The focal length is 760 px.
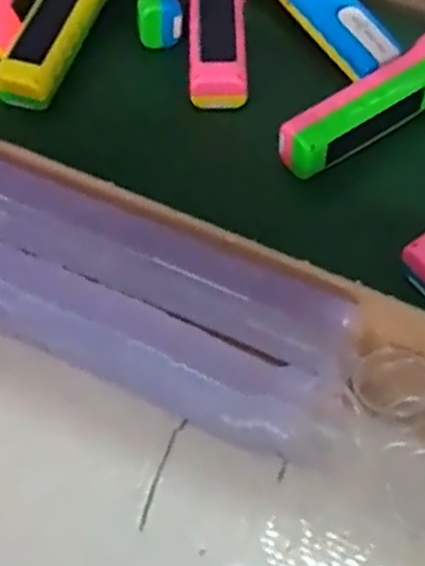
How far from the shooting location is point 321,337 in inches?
16.35

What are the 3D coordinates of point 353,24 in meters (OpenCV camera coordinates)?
(0.109, -0.199, 0.584)

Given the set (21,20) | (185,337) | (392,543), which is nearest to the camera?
(392,543)

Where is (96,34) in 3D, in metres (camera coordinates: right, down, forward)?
(-0.093, -0.201, 0.624)

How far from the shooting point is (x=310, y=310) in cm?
42.4

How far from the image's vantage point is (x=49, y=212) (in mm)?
465

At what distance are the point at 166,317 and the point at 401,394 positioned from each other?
142 millimetres

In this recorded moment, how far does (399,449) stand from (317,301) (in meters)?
0.093

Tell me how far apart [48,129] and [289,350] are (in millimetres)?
338

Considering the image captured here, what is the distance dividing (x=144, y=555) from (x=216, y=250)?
6.70 inches

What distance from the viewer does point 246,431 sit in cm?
41.9

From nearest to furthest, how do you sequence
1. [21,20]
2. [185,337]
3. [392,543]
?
[392,543]
[185,337]
[21,20]

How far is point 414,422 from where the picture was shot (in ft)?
1.382

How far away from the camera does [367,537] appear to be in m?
0.399

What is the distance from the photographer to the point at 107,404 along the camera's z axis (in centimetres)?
44.5

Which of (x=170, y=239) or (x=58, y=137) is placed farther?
(x=58, y=137)

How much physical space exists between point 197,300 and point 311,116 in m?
0.170

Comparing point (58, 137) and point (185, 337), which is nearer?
point (185, 337)

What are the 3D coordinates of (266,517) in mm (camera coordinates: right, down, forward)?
(29, 125, 408)

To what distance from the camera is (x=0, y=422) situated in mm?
445

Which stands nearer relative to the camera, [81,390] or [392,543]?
[392,543]

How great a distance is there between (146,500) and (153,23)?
0.363m

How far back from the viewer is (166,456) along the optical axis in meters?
0.428
